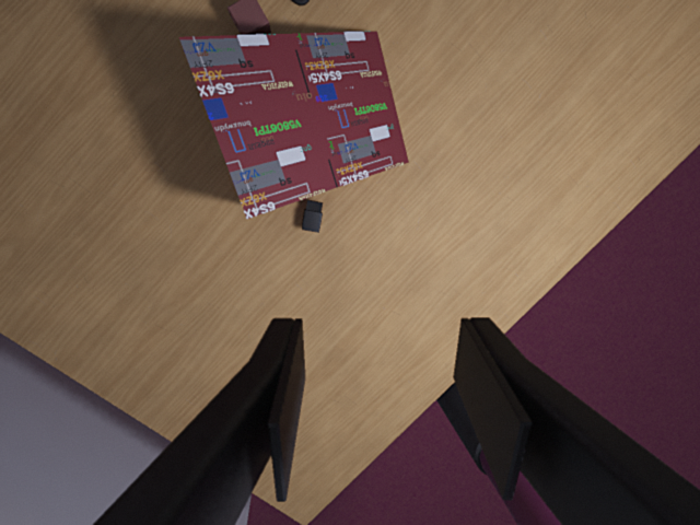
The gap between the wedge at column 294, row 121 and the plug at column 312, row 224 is 0.006 m.
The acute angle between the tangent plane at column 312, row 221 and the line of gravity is 90 degrees.
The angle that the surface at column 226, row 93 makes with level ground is 31 degrees.
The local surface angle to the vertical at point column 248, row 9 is 90 degrees.
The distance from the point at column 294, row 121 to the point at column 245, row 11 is 0.122 m.
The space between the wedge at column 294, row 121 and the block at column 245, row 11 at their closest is 0.018 m.
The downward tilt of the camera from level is 75 degrees.
